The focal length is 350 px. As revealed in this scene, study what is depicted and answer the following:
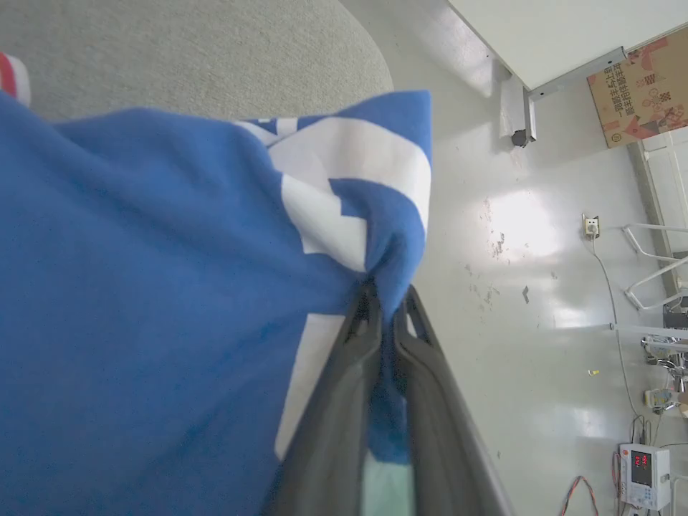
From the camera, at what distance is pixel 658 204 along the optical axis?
250.6 centimetres

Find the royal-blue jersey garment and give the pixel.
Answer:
(130, 272)

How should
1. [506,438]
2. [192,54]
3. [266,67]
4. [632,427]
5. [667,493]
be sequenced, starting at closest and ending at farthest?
[192,54], [266,67], [506,438], [667,493], [632,427]

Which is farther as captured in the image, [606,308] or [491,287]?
[606,308]

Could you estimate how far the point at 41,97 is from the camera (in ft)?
0.493

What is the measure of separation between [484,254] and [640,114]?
1704 millimetres

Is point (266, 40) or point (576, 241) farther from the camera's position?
point (576, 241)

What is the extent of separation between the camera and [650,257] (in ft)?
7.658

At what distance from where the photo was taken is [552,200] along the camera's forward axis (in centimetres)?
147.6

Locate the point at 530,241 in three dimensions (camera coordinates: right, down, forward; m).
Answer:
(0.722, -0.061, 1.313)

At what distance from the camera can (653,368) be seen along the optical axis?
209.2 cm

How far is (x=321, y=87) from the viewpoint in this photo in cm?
25.9

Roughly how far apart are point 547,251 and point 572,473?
2.880ft

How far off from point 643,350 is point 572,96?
5.245 ft

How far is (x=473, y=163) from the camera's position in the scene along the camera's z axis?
3.701 feet

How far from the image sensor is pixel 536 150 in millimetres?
1429

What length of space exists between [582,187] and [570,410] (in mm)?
1094

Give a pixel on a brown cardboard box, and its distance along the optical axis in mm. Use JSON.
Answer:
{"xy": [648, 86], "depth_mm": 1782}

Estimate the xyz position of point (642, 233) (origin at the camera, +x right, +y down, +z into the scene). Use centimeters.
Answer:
(208.8, -16.8, 228.2)
